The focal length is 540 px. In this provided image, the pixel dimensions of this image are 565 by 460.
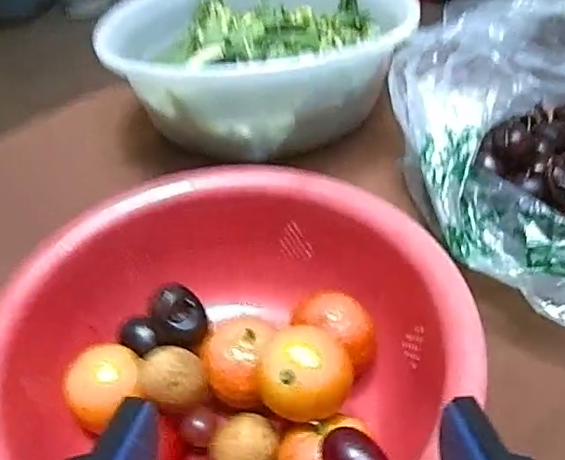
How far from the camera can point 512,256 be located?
0.757ft

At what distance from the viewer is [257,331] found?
0.214 m

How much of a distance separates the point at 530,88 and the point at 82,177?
0.303 meters

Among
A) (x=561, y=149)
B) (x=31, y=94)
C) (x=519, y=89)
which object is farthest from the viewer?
(x=31, y=94)

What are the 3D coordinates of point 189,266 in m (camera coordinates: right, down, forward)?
(-0.046, 0.017, 0.259)

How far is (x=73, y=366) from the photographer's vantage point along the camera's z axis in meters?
0.206

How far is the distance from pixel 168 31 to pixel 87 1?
1966 mm

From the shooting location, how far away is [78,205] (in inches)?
13.43

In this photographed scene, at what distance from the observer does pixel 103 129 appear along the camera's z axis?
1.353 ft

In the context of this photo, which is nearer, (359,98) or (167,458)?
(167,458)

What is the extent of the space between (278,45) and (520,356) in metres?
0.251

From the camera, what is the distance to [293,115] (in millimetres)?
323

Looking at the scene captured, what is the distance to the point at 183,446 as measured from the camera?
0.199m

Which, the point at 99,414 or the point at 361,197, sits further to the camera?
the point at 361,197

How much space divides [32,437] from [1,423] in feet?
0.056

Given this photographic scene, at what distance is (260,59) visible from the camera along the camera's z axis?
34.8 cm

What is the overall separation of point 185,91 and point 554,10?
8.75 inches

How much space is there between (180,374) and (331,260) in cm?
8.8

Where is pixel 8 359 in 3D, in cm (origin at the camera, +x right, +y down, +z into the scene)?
(-11.0, 5.0, 18.9)

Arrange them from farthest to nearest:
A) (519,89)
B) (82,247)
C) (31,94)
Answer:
(31,94)
(519,89)
(82,247)

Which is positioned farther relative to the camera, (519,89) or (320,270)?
(519,89)

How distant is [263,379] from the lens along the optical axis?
182 millimetres

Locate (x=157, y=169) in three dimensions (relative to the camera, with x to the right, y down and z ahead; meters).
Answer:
(-0.086, -0.043, 0.363)
